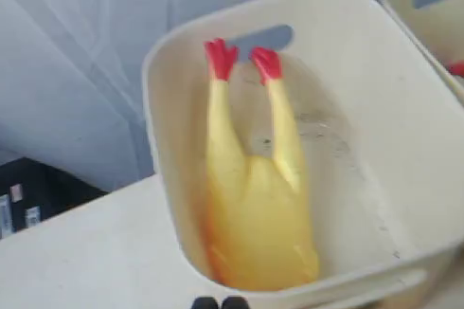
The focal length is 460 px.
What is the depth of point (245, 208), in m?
0.339
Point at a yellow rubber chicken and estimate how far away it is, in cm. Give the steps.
Position in the image: (260, 245)
Edge pixels: (206, 169), (303, 157)
Apparent size = sqrt((303 - 206)**2 + (169 - 157)**2) = 98 px
Actual size ~ 7.3 cm
Depth = focal length * actual size / apparent size = 460 * 7.3 / 98 = 34.3 cm
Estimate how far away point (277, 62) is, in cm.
39.2
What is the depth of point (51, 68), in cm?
52.7
